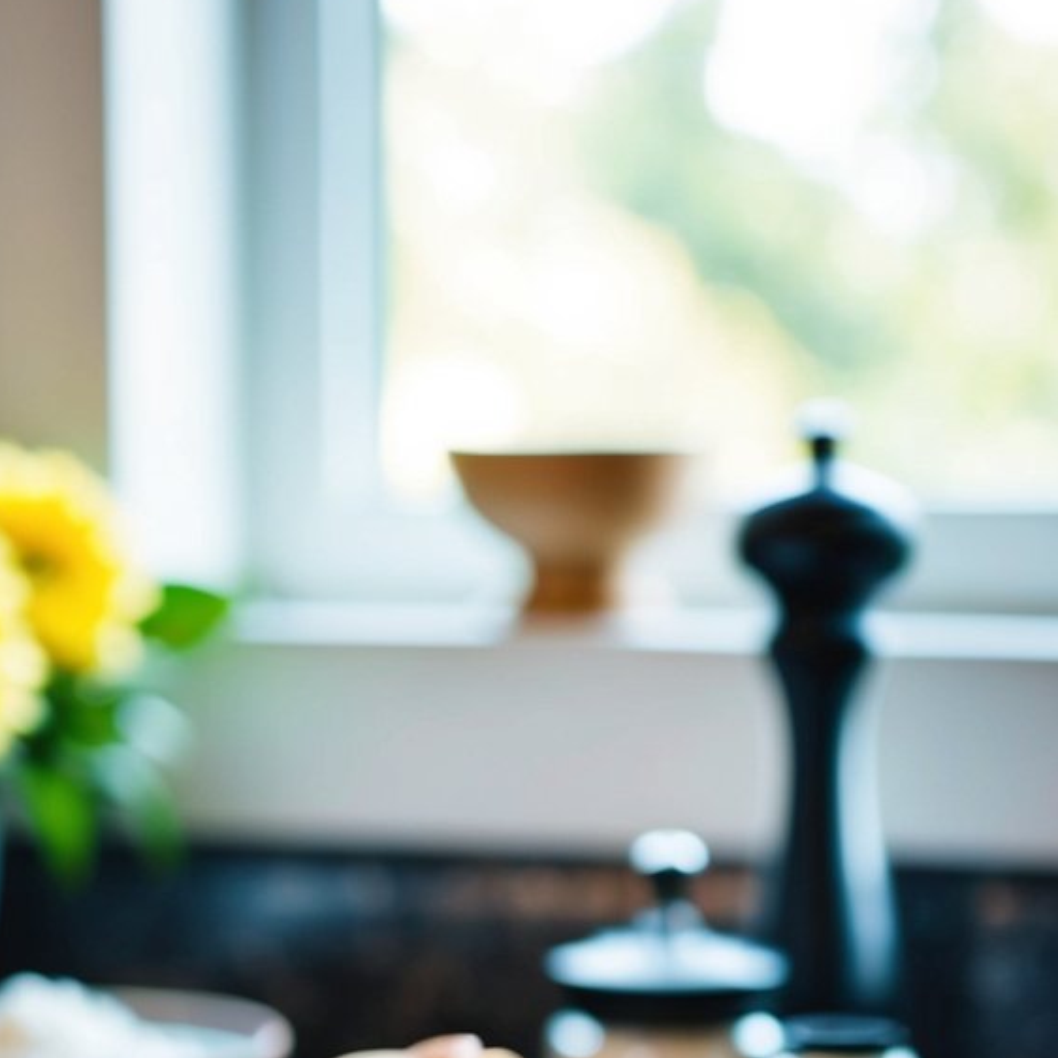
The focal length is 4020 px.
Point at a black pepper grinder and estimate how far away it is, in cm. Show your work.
Location: (829, 727)
Endpoints: (825, 407), (838, 1011)
Apparent size = √((838 - 825)² + (1011 - 407)²) = 604 px
Actual size ≈ 16.7 cm
Depth = focal length × actual size / apparent size = 4020 × 16.7 / 604 = 111.1 cm
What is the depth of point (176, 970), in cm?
128.5
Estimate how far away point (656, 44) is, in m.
1.26
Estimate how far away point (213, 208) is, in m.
1.30
